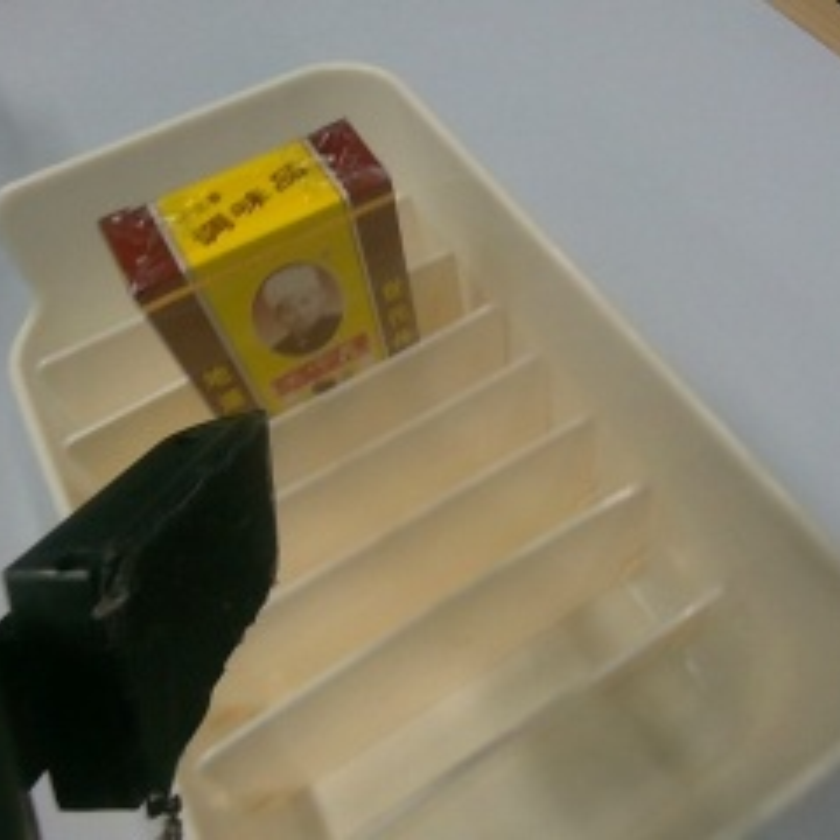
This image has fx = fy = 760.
Query: will need to grip the red-and-yellow shrink-wrapped box, how wide is it
Result: About 6cm.
Query: How far into the scene is the red-and-yellow shrink-wrapped box, counting from the camera?
Result: The camera is 16cm from the red-and-yellow shrink-wrapped box.
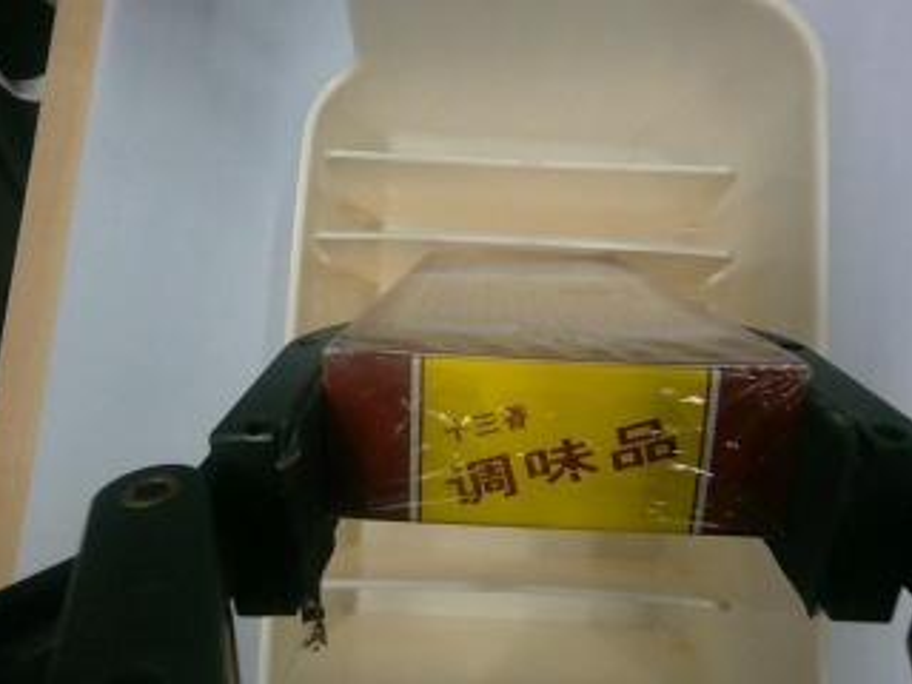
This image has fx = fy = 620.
Query: will need to grip the yellow end label, how wide is it
Result: About 2cm.
Query: How far into the scene is the yellow end label, counting from the camera?
Result: The camera is 7cm from the yellow end label.
